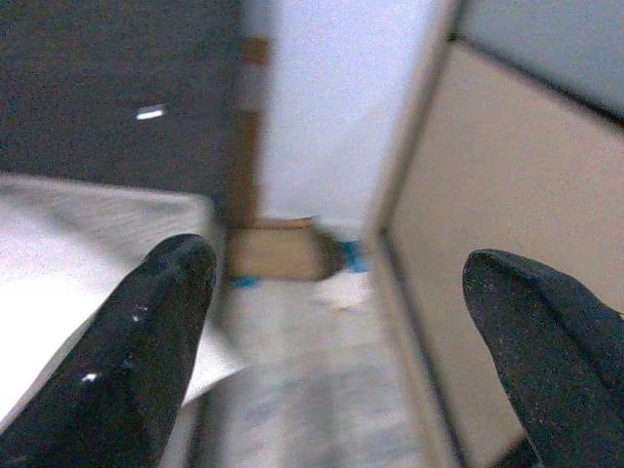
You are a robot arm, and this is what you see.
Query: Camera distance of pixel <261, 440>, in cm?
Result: Pixel <261, 440> lies at roughly 80.1 cm from the camera.
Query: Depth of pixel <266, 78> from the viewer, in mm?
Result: In camera coordinates, pixel <266, 78> has a depth of 978 mm.
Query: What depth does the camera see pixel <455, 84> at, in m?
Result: The z-distance from the camera to pixel <455, 84> is 0.869 m.
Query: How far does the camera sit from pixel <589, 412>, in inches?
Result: From where the picture was taken, pixel <589, 412> is about 2.4 in away.
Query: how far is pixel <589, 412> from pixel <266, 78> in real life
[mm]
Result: The actual distance between pixel <266, 78> and pixel <589, 412> is close to 1017 mm.
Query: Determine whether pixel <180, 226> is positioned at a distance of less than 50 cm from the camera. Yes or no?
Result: no
